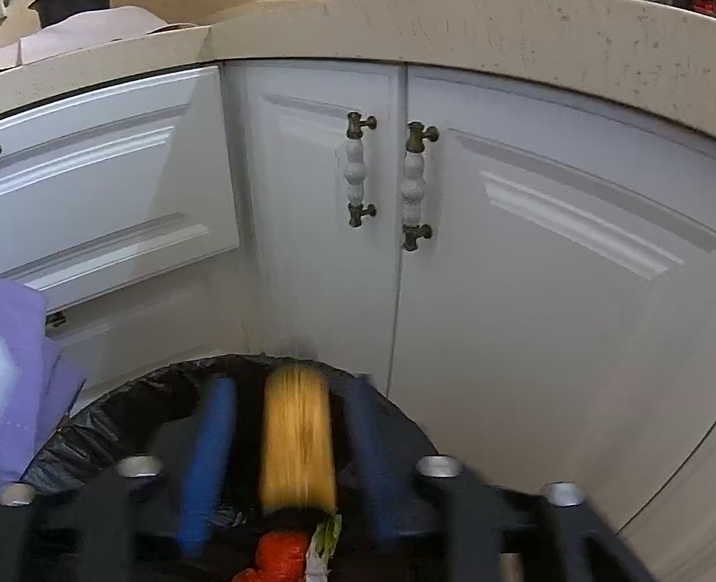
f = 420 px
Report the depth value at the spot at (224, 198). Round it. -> 66 cm.
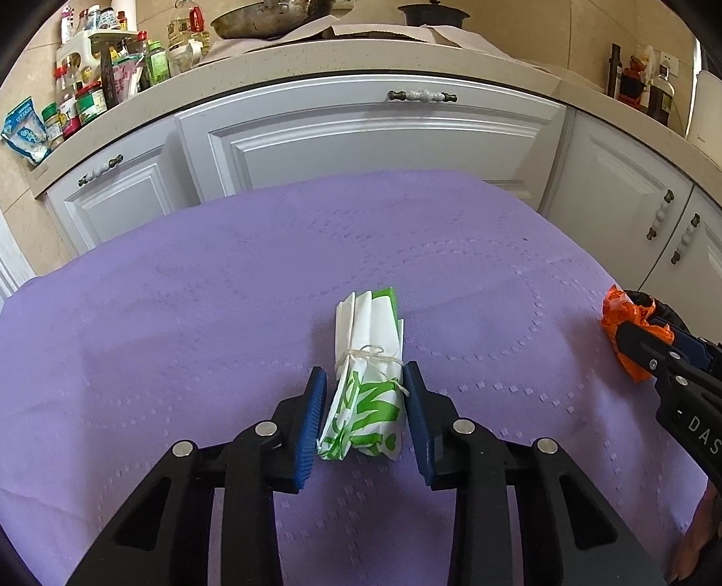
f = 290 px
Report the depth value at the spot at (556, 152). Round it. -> 52 cm.
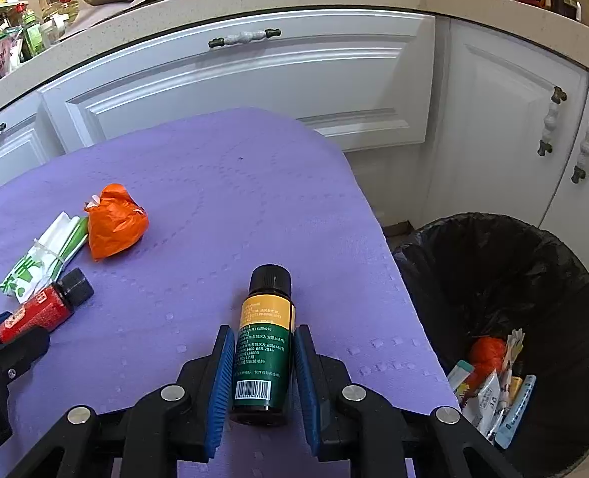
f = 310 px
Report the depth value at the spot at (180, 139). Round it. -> 30 cm.
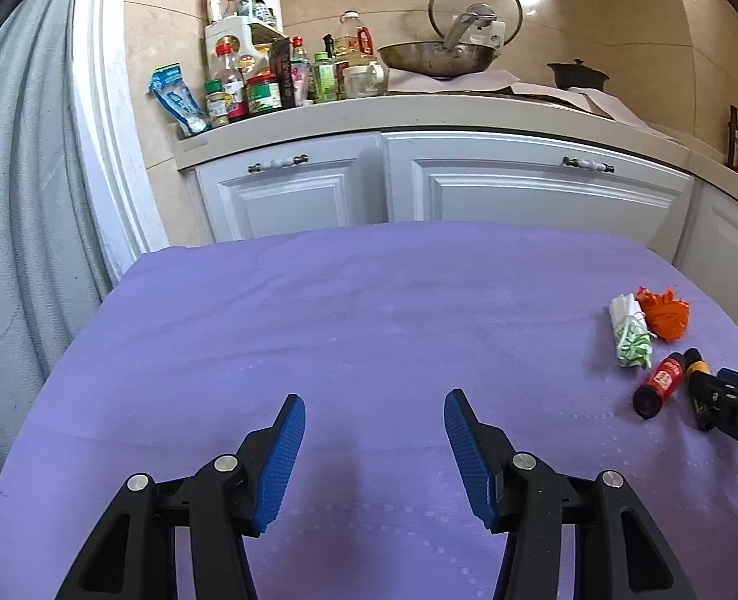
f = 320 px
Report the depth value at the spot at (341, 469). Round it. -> 15 cm.
